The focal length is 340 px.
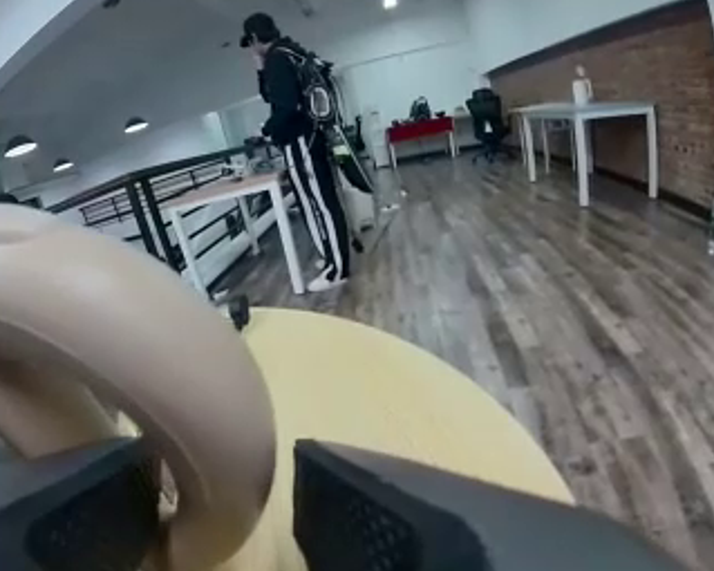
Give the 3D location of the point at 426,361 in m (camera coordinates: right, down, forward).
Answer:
(0.057, 0.060, 0.283)

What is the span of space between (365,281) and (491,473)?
1915 mm

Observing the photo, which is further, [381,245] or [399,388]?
[381,245]

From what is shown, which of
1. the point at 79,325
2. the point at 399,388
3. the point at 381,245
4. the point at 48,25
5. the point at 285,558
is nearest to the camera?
the point at 79,325

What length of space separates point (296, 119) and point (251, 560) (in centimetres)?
179.5

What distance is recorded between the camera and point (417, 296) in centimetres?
184.9

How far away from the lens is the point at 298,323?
14.00 inches

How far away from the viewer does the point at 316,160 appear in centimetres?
177.9

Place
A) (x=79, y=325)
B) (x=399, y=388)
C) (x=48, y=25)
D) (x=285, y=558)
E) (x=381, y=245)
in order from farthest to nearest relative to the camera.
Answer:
(x=381, y=245)
(x=48, y=25)
(x=399, y=388)
(x=285, y=558)
(x=79, y=325)

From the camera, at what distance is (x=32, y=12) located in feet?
3.43

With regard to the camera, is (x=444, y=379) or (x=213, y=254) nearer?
(x=444, y=379)

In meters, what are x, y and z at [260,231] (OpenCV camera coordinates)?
(-0.950, -0.550, 3.323)

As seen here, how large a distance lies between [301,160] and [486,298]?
116.8 centimetres

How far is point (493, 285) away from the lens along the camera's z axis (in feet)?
6.05

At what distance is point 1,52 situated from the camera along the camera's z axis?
111.7cm

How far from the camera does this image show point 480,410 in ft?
0.76

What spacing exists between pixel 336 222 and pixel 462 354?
992 mm

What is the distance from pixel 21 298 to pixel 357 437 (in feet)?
0.68

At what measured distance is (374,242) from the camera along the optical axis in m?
2.66

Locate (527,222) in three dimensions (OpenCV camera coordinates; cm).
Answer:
(126.2, -43.7, 254.9)

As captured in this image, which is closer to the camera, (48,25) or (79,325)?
(79,325)

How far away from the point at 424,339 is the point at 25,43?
2.86 meters

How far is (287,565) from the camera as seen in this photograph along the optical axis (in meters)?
0.14
